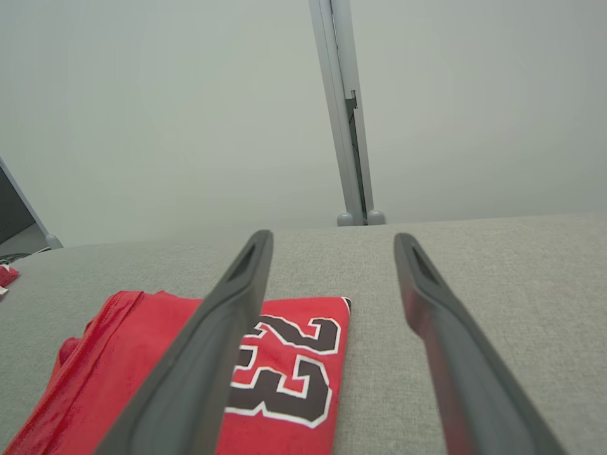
camera range to the spot at (351,138)	63.0 centimetres
the spot at (464,59)/the spot at (124,218) closer to camera	the spot at (464,59)
nearer the camera, the spot at (63,108) or the spot at (283,276)	the spot at (283,276)
more distant of the spot at (188,255) / the spot at (162,102)	the spot at (162,102)
